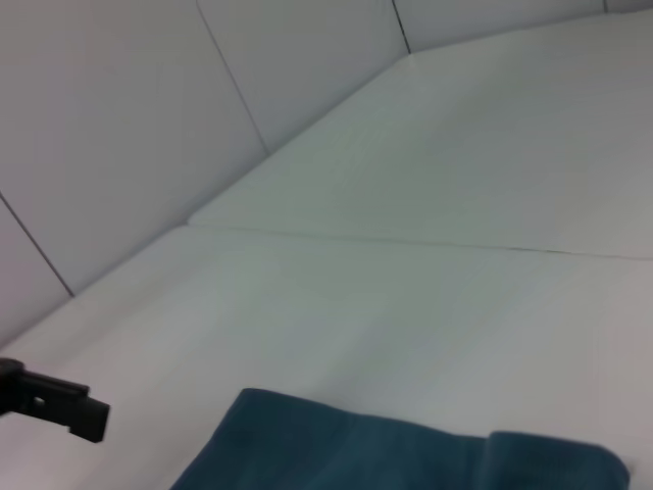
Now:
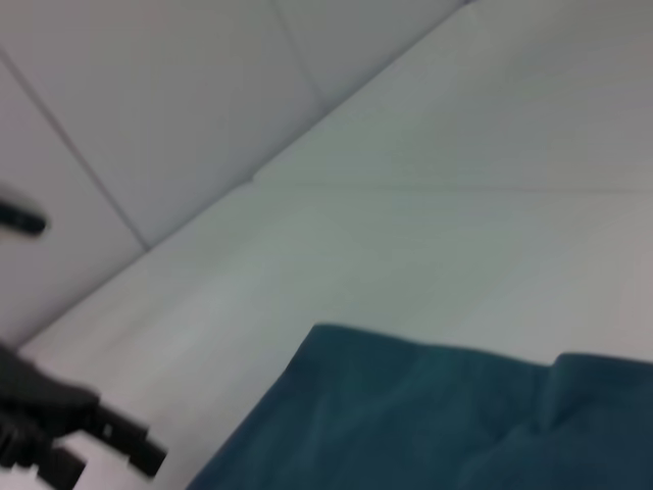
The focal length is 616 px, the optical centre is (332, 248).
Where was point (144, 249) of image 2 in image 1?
[69, 295]
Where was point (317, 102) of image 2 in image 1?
[258, 146]
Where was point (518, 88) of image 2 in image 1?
[455, 143]
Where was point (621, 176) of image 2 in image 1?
[553, 238]
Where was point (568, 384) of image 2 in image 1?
[501, 462]
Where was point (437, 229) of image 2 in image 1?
[373, 285]
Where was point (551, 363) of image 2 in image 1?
[484, 438]
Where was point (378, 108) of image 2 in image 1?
[318, 155]
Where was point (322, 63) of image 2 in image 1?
[264, 108]
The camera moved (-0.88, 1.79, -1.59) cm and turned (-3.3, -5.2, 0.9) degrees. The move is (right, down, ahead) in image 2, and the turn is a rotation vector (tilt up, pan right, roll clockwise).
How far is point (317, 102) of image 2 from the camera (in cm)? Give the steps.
Same point in image 1: (258, 146)
Lens distortion: small
Corrected for the turn = (258, 146) rotated by (3.3, 5.2, -0.9) degrees = (312, 111)
Disparity in y = 111 - 102 = 9 px, too small to triangulate
Depth ≈ 103.9 cm
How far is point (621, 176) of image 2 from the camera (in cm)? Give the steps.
Same point in image 1: (553, 238)
Lens distortion: small
Corrected for the turn = (553, 238) rotated by (3.3, 5.2, -0.9) degrees = (619, 197)
Disparity in y = 197 - 176 = 21 px
Pixels from centre = 197 - 248 = -51 px
Depth = (focal length * move down - pixels from centre * move ahead) / disparity = (616 * 1.79 - (-51) * (-1.59)) / 21 = (1102.64 - 81.09) / 21 = 1021.55 / 21 = 48.6 cm
